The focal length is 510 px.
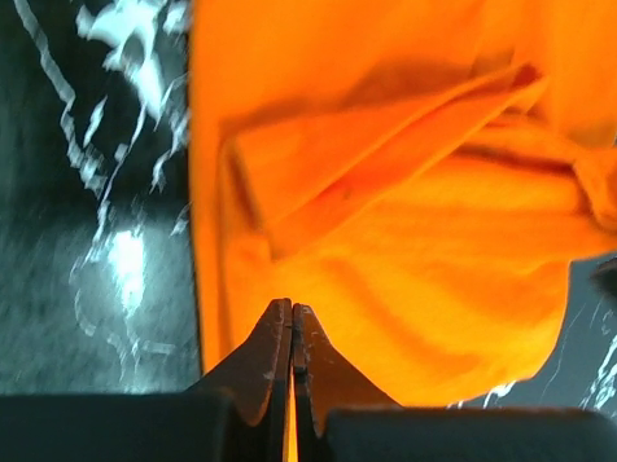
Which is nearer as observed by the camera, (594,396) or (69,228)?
(69,228)

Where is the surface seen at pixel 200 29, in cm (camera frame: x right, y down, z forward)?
(-2.9, -5.5, 13.7)

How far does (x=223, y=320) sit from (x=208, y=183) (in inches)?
1.96

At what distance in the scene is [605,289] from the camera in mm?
206

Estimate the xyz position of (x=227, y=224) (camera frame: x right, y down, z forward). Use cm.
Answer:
(-2.5, -0.2, 15.8)

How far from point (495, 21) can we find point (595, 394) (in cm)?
33.2

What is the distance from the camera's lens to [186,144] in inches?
6.17

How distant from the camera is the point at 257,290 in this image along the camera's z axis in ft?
0.562

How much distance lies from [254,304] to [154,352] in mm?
45

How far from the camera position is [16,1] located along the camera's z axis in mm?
122

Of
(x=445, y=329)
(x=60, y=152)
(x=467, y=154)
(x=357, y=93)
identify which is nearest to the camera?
(x=60, y=152)

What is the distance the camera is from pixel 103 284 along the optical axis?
164 millimetres

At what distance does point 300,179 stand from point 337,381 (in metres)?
0.075

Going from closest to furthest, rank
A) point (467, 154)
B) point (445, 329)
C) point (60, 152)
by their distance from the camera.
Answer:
1. point (60, 152)
2. point (467, 154)
3. point (445, 329)

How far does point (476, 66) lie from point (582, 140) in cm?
8.5

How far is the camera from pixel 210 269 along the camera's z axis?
168 millimetres

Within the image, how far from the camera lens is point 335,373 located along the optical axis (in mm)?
88

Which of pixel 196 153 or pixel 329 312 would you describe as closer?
pixel 196 153

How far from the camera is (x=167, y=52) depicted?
14.3 centimetres

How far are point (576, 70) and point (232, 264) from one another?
160 millimetres

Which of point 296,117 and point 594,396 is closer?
point 296,117

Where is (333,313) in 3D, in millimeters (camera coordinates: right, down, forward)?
(9, 31, 190)

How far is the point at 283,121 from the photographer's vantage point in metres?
0.153
